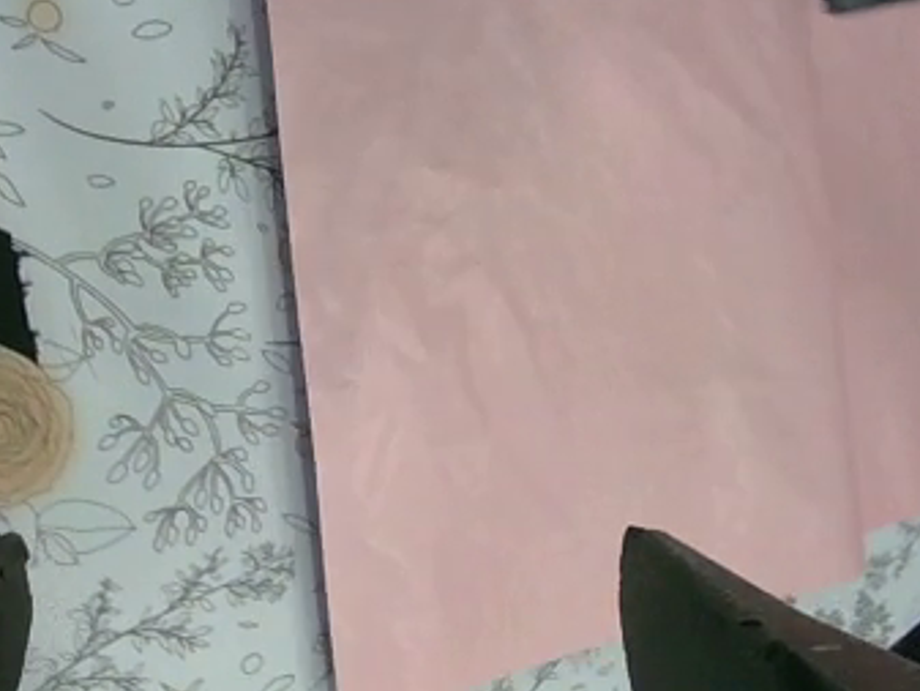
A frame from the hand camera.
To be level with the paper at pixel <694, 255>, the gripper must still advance 0.22 m.
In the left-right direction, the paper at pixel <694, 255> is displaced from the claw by 0.14 m right.
